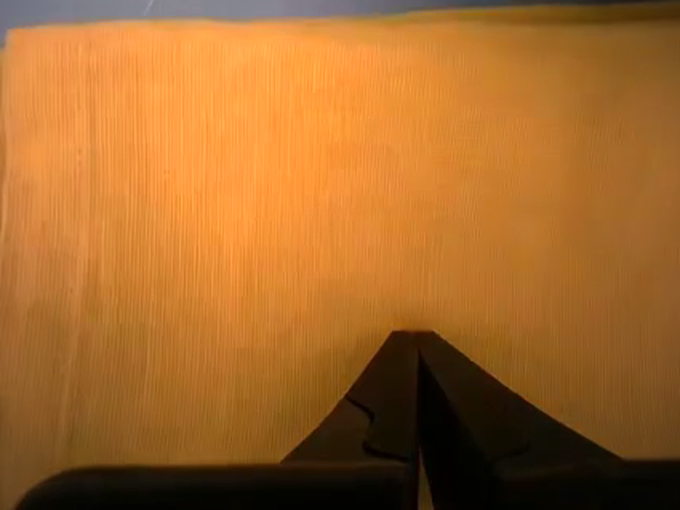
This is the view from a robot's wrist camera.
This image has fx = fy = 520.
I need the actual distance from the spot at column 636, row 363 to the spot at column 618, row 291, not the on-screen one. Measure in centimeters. Approximately 1.7 centimetres
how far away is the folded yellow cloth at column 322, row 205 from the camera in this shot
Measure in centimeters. Approximately 11.1 centimetres
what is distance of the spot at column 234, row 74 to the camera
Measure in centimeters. Approximately 10.9 centimetres
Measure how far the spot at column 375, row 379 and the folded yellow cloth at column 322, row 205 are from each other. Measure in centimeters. Approximately 4.3 centimetres
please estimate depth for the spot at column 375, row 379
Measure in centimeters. Approximately 8.1 centimetres
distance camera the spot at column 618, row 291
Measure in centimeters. Approximately 11.1 centimetres
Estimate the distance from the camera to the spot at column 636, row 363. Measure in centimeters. Approximately 11.2 centimetres
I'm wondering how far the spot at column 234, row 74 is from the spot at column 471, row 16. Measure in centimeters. Approximately 5.2 centimetres
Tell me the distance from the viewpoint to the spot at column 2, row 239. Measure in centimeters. Approximately 11.2 centimetres
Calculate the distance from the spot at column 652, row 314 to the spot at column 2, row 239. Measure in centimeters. Approximately 14.2 centimetres
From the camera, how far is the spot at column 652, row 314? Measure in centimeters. Approximately 11.2 centimetres
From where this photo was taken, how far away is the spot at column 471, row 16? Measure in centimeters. Approximately 11.1 centimetres
